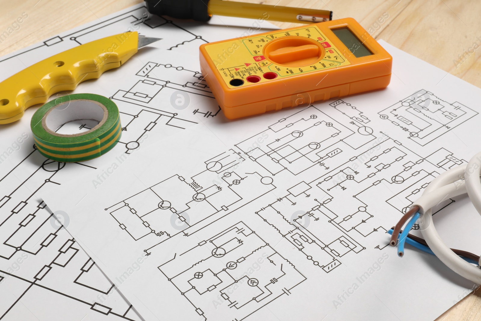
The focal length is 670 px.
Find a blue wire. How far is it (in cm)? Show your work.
Location: (406, 233)
Edges: (397, 254), (416, 211)
Size in the image = sqrt((416 - 397)**2 + (254 - 211)**2) = 47 px
Physical size ~ 2.5 cm
Depth = focal length * physical size / size in the image = 670 * 2.5 / 47 = 35.6 cm
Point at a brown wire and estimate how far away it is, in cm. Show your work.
Location: (400, 224)
Edges: (389, 243), (415, 205)
Size in the image = sqrt((415 - 389)**2 + (243 - 205)**2) = 46 px
Physical size ~ 2.4 cm
Depth = focal length * physical size / size in the image = 670 * 2.4 / 46 = 35.0 cm
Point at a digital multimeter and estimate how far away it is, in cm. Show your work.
Location: (294, 67)
Edges: (206, 78), (389, 55)
Size in the image = sqrt((389 - 206)**2 + (78 - 55)**2) = 184 px
Physical size ~ 12.4 cm
Depth = focal length * physical size / size in the image = 670 * 12.4 / 184 = 45.2 cm
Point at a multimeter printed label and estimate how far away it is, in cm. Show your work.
Location: (261, 62)
Edges: (212, 60), (338, 50)
Size in the image = sqrt((338 - 212)**2 + (60 - 50)**2) = 126 px
Physical size ~ 8.5 cm
Depth = focal length * physical size / size in the image = 670 * 8.5 / 126 = 45.2 cm
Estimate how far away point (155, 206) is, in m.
0.384
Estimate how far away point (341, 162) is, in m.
0.410
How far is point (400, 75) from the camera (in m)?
0.477
